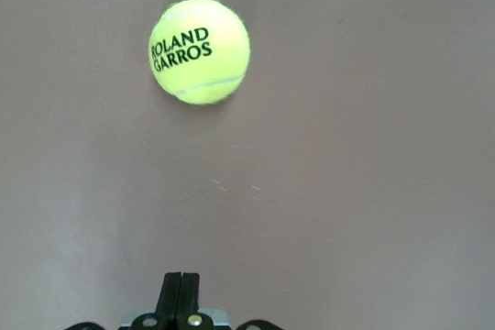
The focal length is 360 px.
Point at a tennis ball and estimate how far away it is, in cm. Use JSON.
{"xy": [198, 43], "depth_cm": 20.9}
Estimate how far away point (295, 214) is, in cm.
32.7
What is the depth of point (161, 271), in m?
0.33
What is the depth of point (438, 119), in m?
0.32
